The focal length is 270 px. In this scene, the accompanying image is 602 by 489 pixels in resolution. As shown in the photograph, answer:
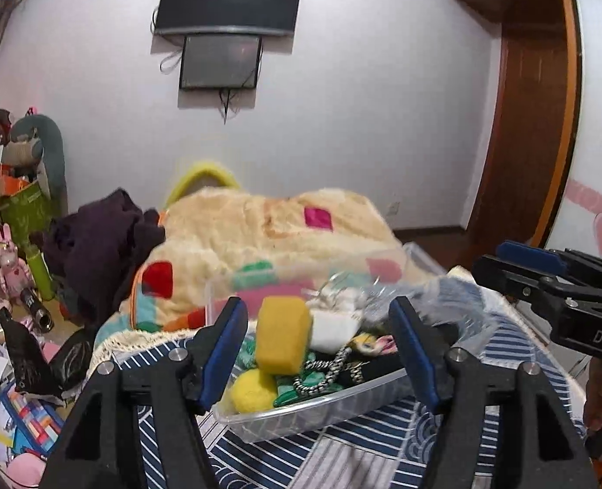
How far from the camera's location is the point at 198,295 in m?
0.53

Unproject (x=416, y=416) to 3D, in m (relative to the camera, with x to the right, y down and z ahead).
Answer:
(0.106, 0.166, 0.198)

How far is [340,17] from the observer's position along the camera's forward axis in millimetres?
1101

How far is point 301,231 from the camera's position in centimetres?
68.6

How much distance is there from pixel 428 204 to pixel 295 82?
138.4cm

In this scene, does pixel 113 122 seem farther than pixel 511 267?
Yes

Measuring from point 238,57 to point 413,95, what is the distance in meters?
1.13

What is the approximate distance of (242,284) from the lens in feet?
0.91

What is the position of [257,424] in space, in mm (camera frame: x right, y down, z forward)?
(-32, 126, 155)

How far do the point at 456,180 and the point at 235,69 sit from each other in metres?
1.86

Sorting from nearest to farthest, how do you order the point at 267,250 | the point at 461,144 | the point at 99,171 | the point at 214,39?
the point at 267,250
the point at 214,39
the point at 99,171
the point at 461,144

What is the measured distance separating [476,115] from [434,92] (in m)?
0.55

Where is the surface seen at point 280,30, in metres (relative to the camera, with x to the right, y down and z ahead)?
(-0.126, -1.070, 1.026)

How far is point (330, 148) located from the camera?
4.945ft

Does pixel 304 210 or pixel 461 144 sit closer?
pixel 304 210

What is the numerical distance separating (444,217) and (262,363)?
229.4cm

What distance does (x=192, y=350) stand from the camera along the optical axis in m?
0.08

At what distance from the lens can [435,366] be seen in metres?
0.07

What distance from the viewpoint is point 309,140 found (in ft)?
4.75

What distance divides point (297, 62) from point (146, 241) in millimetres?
1206

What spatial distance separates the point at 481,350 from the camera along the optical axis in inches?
8.46

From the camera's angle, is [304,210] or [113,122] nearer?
[304,210]

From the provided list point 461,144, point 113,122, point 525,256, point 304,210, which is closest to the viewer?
point 525,256
